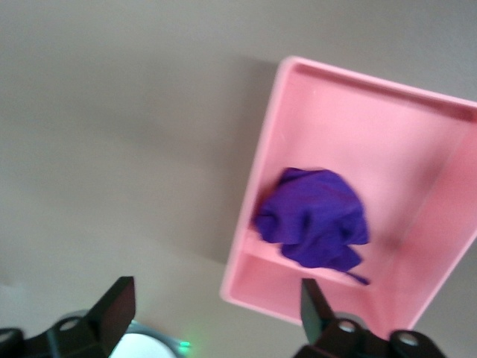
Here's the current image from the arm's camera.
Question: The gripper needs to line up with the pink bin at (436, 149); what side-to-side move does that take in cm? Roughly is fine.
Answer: 26 centimeters right.

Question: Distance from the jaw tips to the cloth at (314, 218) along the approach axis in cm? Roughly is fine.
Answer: 20 centimeters.

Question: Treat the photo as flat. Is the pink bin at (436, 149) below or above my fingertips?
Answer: Above.

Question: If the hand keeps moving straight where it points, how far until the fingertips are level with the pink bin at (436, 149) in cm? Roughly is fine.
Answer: 21 centimeters.

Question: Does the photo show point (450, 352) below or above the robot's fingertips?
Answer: Below.

